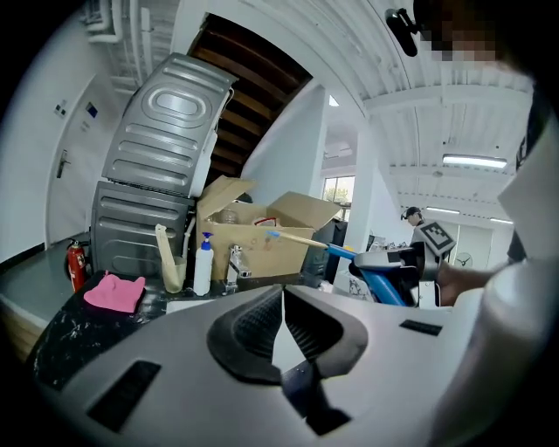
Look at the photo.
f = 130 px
### How far does the camera sit from the point at (283, 257)? Measure in m.
0.63 meters

### In this picture, how far from the camera is the point at (367, 232)? Measure in m.
1.40 meters

### From the camera, how far is the point at (244, 134)? Measure in m.
1.63 meters

### Find the depth of the point at (262, 159). Measure in m.
1.80 meters

### Please tell me whether the point at (274, 155) or the point at (272, 278) is farther from the camera.
the point at (274, 155)

### The point at (357, 201) — depth? Measure in m.
1.48 meters

### The point at (272, 278) from the point at (357, 201), distance? Measure in m.
1.43 meters

